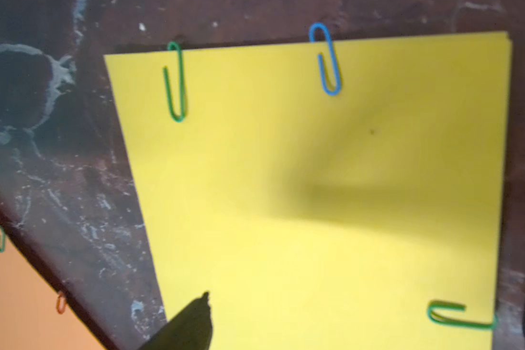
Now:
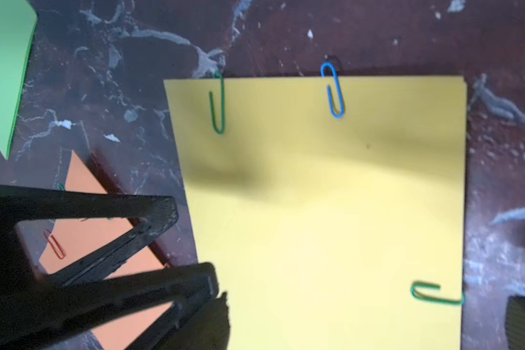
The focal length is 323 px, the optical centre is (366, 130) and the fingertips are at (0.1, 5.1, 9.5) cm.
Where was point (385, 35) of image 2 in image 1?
[205, 18]
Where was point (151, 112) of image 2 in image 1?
[22, 131]
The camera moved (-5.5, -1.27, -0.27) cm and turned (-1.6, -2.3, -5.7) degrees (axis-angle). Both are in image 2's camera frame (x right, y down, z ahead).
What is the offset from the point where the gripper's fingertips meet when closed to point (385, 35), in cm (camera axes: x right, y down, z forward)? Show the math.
In image 1: (205, 18)
Lens distortion: small
Corrected for the turn = (205, 18) rotated by (1.6, 2.3, 5.7) degrees = (231, -5)
Shift in x = 231 - 385 = -154 px
Pixels from centre = 231 - 366 = -135 px
Depth = (focal length * move right - pixels from centre * move ahead) / shift = (323 * (-5.5) - (-135) * (-0.27)) / (-154) = (-1776.5 - 36.45) / (-154) = -1812.95 / (-154) = 11.8 cm
Right of the camera: about 0.7 cm
Down from the camera: about -3.2 cm
Offset = (right, down, depth) - fingertips = (0.7, -3.2, 11.8) - (0.1, 5.1, 9.5) = (0.6, -8.3, 2.3) cm
Is that point where the fingertips would close? no
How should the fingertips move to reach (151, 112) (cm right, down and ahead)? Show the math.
In image 1: (22, 131)
Lens distortion: small
Corrected for the turn = (22, 131) rotated by (1.6, 2.3, 5.7) degrees = (50, 90)
Shift in x = 50 - 151 = -101 px
Pixels from centre = 50 - 366 = -316 px
Depth = (focal length * move right - pixels from centre * move ahead) / shift = (323 * (-5.5) - (-316) * (-0.27)) / (-101) = (-1776.5 - 85.32) / (-101) = -1861.82 / (-101) = 18.4 cm
Right of the camera = (x - centre x) * depth / focal length = (151 - 366) * 18.4 / 323 = -12.2 cm
Down from the camera = (y - centre y) * depth / focal length = (112 - 130) * 18.4 / 323 = -1.0 cm
Offset = (right, down, depth) - fingertips = (-12.2, -1.0, 18.4) - (0.1, 5.1, 9.5) = (-12.3, -6.1, 8.9) cm
Is that point where the fingertips would close? no
